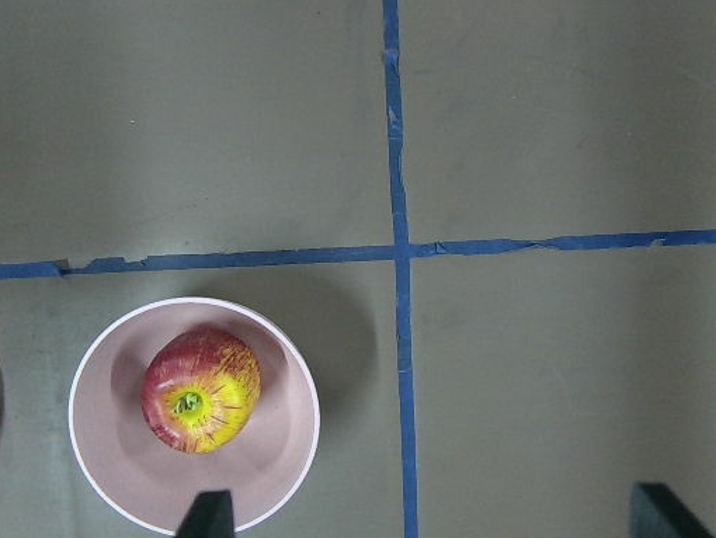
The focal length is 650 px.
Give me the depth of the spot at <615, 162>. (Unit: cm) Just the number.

43.3

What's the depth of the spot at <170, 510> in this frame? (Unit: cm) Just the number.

42.0

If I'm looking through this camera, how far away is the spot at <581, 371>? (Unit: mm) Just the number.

454

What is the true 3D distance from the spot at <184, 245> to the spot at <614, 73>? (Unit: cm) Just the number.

31.2

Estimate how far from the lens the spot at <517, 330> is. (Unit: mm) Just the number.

451

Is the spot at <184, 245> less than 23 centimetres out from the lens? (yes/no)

No

